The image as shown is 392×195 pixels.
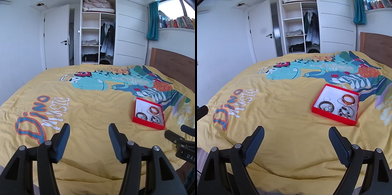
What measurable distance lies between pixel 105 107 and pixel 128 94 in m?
0.256

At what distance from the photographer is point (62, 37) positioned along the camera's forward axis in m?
1.640

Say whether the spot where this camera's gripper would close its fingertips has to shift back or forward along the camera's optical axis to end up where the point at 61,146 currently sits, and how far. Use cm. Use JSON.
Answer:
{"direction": "back", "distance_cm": 5.6}

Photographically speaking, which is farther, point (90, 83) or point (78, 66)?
point (78, 66)

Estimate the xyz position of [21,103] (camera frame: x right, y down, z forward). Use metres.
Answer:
(-0.555, 0.036, 0.504)

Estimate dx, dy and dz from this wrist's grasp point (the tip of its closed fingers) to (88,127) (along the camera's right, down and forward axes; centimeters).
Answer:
(-3.0, 9.7, 28.3)

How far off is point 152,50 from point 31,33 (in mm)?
2649

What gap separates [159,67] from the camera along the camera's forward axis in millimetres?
1308

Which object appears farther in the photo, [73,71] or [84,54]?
[84,54]

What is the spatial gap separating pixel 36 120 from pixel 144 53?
2.150m

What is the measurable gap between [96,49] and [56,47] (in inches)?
38.33

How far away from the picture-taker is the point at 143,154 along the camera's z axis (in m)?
0.063

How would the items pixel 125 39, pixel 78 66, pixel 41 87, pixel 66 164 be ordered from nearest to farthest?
1. pixel 66 164
2. pixel 41 87
3. pixel 78 66
4. pixel 125 39

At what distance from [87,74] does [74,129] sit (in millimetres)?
759

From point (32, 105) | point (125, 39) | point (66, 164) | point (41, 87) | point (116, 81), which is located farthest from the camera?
point (125, 39)

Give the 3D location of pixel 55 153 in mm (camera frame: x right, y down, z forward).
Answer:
(-34, 47, 61)

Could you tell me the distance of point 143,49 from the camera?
5.272ft

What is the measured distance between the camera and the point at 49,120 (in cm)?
40.6

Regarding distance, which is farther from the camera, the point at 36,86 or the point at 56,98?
the point at 36,86

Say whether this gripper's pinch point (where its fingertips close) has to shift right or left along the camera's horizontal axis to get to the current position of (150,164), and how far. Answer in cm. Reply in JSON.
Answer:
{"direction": "right", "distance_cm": 5.8}

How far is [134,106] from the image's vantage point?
53.5 centimetres

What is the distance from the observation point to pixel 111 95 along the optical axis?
0.670 m

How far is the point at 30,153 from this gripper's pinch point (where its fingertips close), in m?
0.089

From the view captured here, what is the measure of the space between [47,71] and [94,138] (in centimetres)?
121.6

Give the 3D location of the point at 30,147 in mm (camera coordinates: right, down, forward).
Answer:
(-261, 196, 253)

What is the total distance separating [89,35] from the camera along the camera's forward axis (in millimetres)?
1858

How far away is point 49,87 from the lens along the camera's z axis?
714 millimetres
